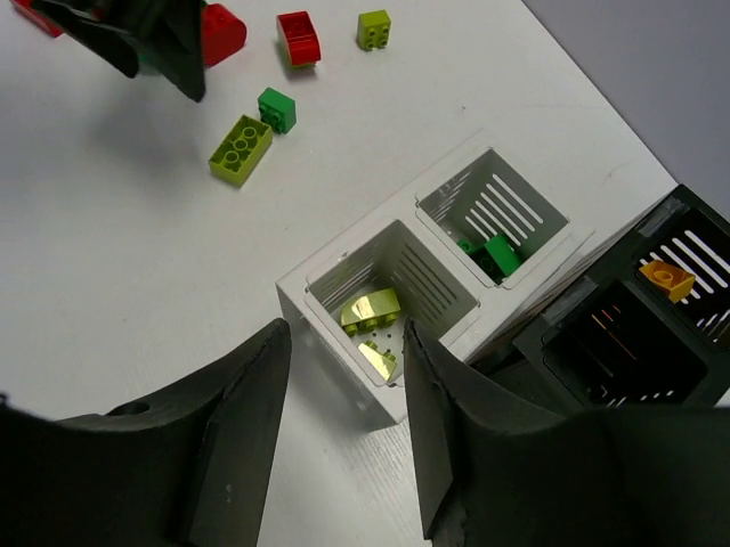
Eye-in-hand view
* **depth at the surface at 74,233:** 398 mm
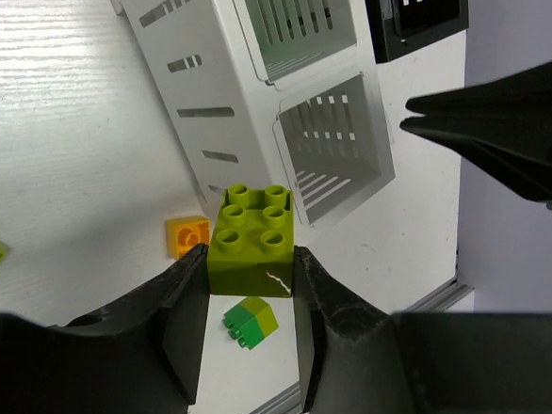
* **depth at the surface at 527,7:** 520 mm
